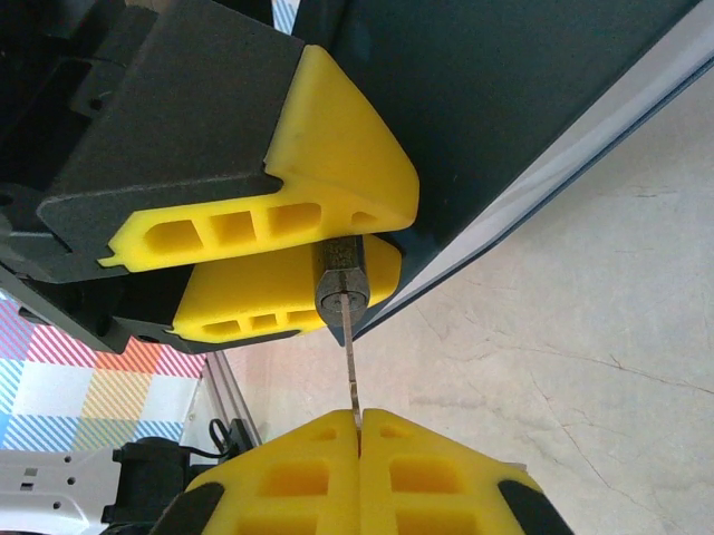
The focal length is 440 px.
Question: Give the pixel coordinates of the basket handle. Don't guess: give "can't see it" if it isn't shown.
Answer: can't see it

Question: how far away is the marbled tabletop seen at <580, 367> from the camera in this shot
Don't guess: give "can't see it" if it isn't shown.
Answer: 209mm.

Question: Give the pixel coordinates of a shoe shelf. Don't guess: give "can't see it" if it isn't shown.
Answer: can't see it

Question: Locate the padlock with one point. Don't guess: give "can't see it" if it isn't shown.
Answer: <338, 279>

